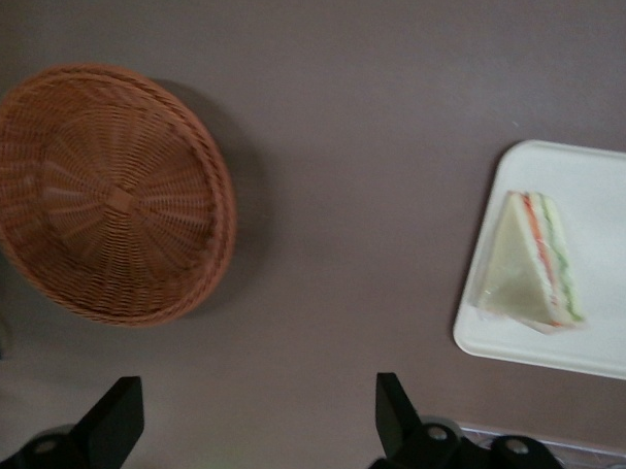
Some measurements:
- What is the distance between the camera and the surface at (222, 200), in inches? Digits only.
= 16.5
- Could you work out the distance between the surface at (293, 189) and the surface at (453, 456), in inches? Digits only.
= 15.4
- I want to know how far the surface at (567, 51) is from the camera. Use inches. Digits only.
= 15.7
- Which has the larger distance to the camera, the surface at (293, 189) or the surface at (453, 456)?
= surface at (293, 189)
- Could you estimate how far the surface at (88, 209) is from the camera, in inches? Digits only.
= 19.2
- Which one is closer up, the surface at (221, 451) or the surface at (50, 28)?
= surface at (50, 28)
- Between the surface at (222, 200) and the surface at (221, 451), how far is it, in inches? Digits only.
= 16.0
